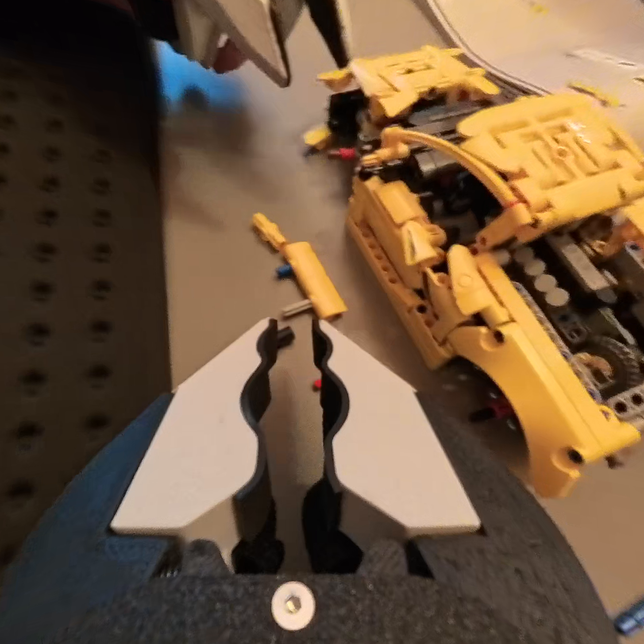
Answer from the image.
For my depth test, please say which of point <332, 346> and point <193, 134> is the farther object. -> point <193, 134>
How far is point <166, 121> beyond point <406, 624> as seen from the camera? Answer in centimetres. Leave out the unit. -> 20.0
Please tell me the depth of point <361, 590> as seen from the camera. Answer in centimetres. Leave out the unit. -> 4.7
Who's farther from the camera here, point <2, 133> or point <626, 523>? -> point <2, 133>
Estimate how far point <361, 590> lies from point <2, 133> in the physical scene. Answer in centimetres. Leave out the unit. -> 26.1
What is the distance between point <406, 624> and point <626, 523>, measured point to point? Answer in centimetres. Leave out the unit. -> 17.3
